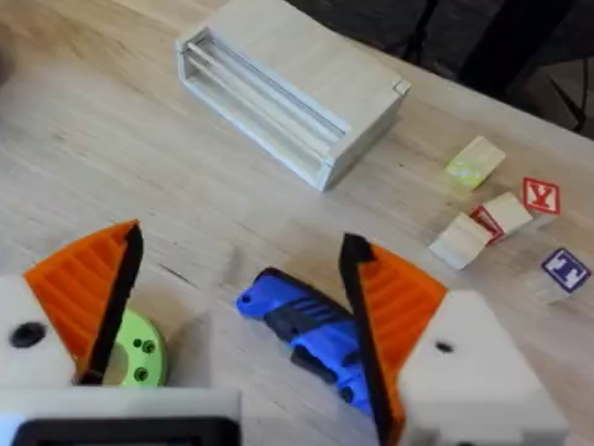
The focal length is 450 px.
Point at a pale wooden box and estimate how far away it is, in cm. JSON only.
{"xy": [291, 81], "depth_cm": 39.1}
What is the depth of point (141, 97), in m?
0.447
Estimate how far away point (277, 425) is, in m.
0.321
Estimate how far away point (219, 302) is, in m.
0.359
